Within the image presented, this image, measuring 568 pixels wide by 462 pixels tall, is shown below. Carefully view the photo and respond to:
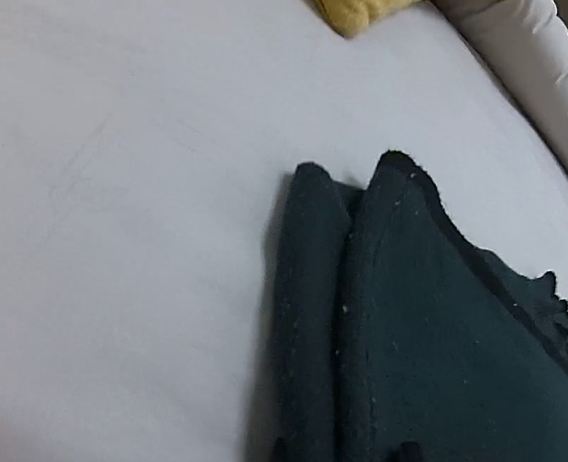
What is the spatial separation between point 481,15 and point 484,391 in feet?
1.858

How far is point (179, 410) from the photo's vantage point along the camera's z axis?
9.7cm

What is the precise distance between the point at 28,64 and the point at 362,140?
0.158 m

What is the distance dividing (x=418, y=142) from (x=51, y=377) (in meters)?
0.241

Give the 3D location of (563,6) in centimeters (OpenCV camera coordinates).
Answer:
(143.6, -138.5, 182.4)

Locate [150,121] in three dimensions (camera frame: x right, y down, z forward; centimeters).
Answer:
(-4.4, -3.7, 13.5)

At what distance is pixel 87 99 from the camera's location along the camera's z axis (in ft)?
0.405

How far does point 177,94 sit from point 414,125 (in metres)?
0.174

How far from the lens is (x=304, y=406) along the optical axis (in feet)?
0.354

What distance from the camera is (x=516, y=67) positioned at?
544 millimetres

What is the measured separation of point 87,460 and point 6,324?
0.035 meters

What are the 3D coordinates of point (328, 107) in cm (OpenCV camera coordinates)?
(2.0, -6.3, 21.1)

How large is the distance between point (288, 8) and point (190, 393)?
0.227 m

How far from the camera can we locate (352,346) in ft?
0.404

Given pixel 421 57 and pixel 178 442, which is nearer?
pixel 178 442

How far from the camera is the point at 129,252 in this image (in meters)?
0.110

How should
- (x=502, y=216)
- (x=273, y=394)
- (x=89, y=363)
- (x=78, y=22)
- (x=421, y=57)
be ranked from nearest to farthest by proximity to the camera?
1. (x=89, y=363)
2. (x=273, y=394)
3. (x=78, y=22)
4. (x=502, y=216)
5. (x=421, y=57)

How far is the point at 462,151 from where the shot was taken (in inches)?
12.37

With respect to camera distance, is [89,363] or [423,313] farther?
[423,313]

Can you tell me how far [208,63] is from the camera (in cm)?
16.8

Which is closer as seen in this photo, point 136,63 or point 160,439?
point 160,439

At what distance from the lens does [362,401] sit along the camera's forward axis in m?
0.113

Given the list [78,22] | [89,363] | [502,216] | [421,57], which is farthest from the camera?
[421,57]
